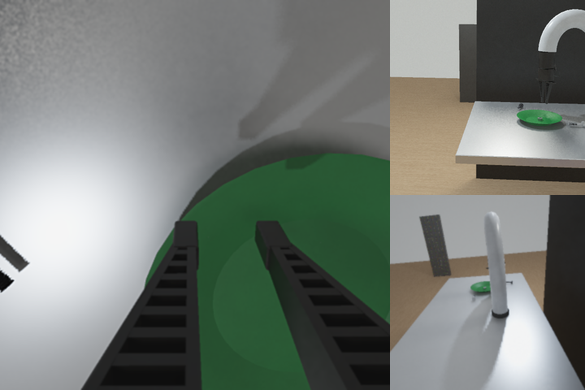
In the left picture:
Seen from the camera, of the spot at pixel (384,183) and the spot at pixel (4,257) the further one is the spot at pixel (4,257).
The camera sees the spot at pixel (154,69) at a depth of 6.6 inches.
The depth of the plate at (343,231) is 7.6 inches.
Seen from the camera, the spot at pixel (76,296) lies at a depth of 8.2 inches.
